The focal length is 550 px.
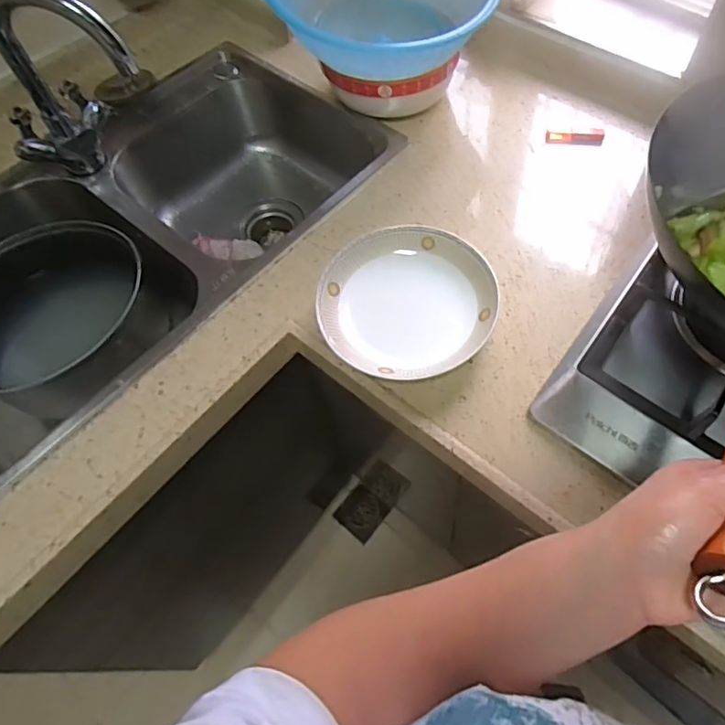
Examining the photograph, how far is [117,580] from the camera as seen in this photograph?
0.821 meters

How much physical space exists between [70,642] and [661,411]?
764 mm

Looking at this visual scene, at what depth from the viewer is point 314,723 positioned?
0.293m

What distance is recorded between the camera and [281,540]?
1.230 m

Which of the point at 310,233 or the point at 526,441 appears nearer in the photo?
the point at 526,441

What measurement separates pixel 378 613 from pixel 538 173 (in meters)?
0.594

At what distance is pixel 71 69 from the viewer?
3.055 ft

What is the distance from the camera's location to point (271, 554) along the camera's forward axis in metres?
1.217

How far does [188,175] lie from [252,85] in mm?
185

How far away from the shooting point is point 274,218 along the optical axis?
36.65 inches

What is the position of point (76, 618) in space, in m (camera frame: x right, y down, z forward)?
(-0.342, 0.305, 0.792)

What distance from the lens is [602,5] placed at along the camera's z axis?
80.0cm

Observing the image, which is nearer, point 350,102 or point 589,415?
point 589,415

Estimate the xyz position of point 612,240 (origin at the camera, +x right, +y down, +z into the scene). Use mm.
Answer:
(307, -150, 627)

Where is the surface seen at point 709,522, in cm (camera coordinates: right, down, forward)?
(17.4, 7.8, 26.8)

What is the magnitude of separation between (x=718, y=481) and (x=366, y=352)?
36.5 cm

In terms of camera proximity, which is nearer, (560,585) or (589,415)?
(560,585)

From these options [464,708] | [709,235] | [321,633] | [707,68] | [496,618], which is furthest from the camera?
[707,68]

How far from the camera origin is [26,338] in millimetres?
828

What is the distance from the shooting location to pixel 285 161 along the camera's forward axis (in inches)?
37.23

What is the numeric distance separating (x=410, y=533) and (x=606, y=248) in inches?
34.66

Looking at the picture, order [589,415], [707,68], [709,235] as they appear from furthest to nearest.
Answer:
1. [707,68]
2. [589,415]
3. [709,235]

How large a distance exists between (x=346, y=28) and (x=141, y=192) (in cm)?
39.3
